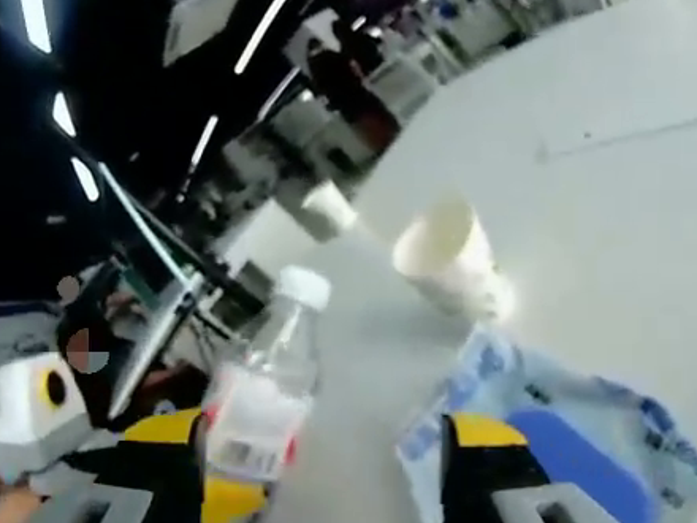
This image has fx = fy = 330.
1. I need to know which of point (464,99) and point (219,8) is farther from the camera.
point (219,8)
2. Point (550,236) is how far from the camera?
approximately 9.5in
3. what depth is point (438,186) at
approximately 18.3in
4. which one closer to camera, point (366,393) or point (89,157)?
point (366,393)
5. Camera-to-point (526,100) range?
approximately 17.2in
